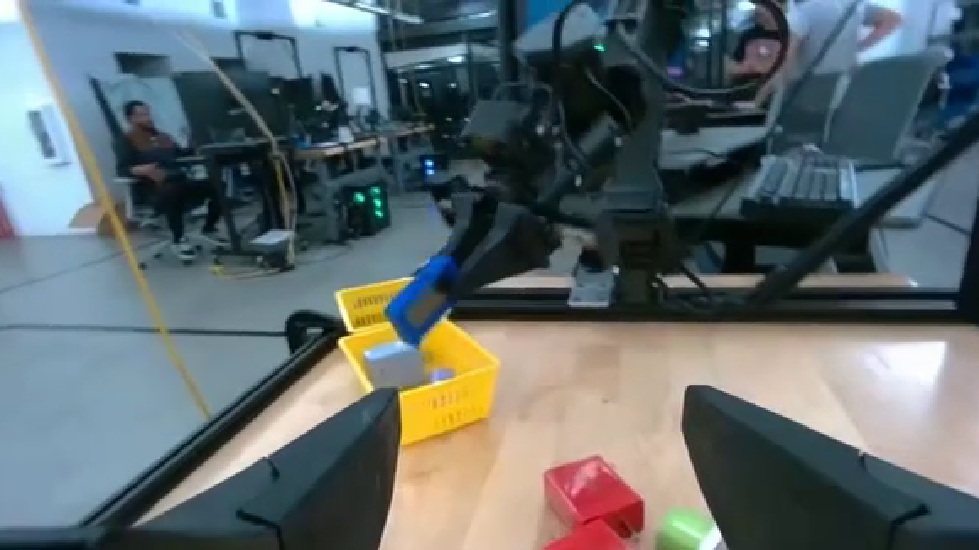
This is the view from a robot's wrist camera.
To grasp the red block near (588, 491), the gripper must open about 6.3 cm.
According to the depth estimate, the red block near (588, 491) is 35.8 cm from the camera.
